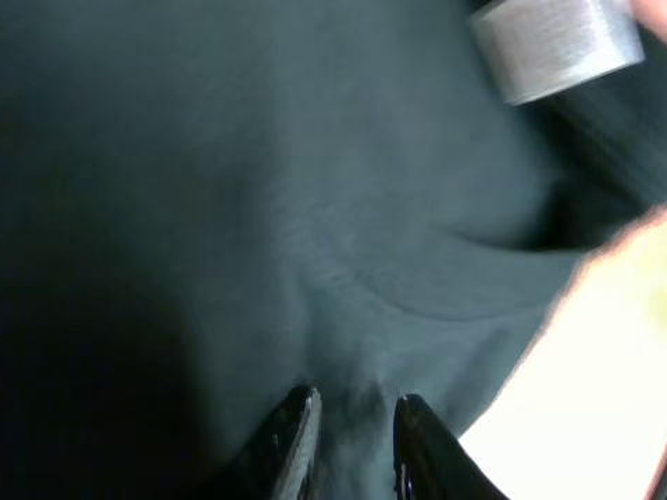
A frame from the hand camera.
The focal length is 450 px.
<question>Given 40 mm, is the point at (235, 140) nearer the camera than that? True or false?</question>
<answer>False.</answer>
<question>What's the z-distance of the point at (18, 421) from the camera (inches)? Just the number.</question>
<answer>3.7</answer>
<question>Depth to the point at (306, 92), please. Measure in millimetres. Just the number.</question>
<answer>113</answer>
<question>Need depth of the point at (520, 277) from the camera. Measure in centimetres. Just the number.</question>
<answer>16.7</answer>
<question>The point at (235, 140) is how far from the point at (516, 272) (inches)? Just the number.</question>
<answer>4.5</answer>
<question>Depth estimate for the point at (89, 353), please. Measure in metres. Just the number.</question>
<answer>0.099</answer>
